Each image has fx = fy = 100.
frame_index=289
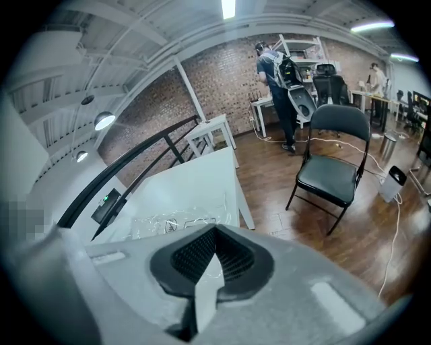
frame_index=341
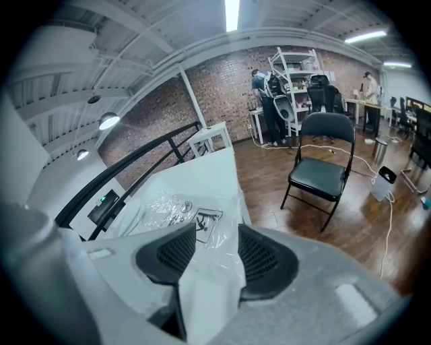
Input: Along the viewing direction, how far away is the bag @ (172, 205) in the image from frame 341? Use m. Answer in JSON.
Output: {"result_m": 0.32}
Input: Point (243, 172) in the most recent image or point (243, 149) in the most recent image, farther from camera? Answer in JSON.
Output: {"result": "point (243, 149) in the most recent image"}
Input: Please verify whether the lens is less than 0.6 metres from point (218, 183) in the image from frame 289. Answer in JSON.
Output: {"result": true}
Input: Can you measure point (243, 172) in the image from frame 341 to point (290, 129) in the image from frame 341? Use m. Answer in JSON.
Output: {"result_m": 1.60}
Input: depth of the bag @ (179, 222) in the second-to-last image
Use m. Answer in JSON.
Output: {"result_m": 0.23}
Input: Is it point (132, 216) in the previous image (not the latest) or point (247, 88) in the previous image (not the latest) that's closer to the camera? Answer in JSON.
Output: {"result": "point (132, 216) in the previous image (not the latest)"}
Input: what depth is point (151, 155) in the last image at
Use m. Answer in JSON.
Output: {"result_m": 3.28}
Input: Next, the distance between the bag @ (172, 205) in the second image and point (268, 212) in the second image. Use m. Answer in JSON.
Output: {"result_m": 0.95}
